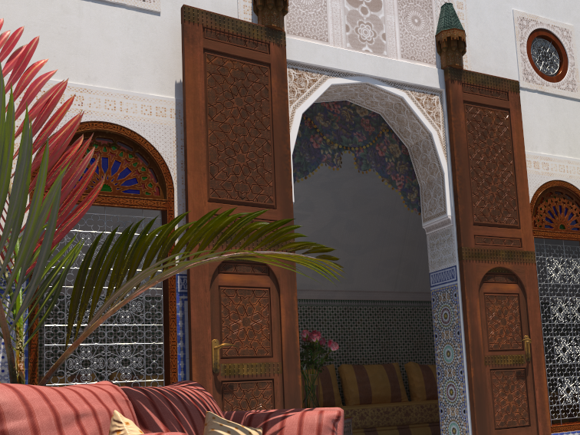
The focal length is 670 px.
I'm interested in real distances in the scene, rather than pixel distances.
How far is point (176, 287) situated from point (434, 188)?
1.79 m

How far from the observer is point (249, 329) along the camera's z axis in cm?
326

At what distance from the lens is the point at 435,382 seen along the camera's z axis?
610cm

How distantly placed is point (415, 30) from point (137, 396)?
119 inches

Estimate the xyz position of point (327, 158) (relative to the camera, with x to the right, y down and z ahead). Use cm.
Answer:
(23, -35, 410)

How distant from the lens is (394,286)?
21.3 feet

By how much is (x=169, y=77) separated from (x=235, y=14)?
55cm

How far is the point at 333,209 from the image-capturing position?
252 inches

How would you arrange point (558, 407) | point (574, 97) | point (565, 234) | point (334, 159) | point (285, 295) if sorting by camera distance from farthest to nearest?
point (558, 407), point (574, 97), point (565, 234), point (334, 159), point (285, 295)

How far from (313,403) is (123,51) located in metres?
2.43

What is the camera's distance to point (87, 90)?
130 inches

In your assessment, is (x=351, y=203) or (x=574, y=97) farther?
(x=351, y=203)

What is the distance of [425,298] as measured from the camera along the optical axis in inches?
260

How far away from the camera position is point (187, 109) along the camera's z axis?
133 inches

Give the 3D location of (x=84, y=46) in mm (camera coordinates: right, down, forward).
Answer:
(-971, -799, 3360)

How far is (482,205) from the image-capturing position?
4069 mm

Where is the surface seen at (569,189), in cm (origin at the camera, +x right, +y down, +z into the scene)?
(190, -19, 452)

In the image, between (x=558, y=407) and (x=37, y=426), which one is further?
(x=558, y=407)

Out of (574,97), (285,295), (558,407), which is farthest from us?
(558,407)

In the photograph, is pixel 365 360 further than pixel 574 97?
Yes

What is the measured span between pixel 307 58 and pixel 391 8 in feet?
2.42

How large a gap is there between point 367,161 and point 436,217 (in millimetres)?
551

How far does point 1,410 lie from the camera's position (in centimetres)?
156
